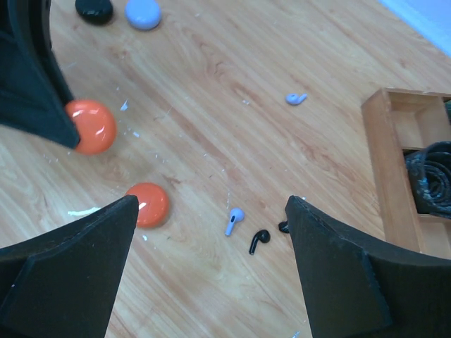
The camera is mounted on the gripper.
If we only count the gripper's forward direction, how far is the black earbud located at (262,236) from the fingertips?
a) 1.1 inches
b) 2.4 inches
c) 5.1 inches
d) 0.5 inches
b)
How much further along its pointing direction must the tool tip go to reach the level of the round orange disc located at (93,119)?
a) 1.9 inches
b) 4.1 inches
b)
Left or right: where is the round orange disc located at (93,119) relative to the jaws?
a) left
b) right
a)
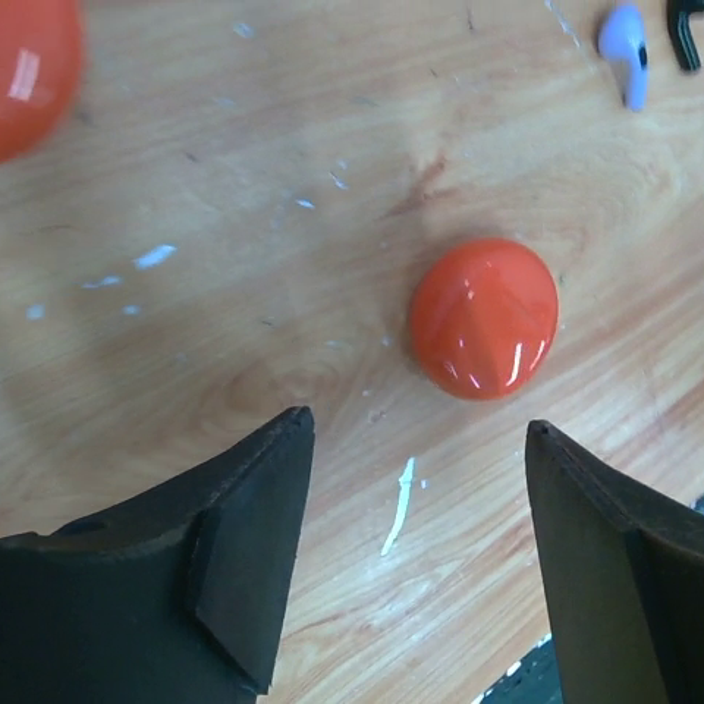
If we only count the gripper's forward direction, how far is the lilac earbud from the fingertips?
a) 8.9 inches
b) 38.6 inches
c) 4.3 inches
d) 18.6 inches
c)
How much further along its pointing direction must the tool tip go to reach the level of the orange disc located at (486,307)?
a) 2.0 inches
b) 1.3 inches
b)
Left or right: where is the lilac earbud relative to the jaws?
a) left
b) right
b)
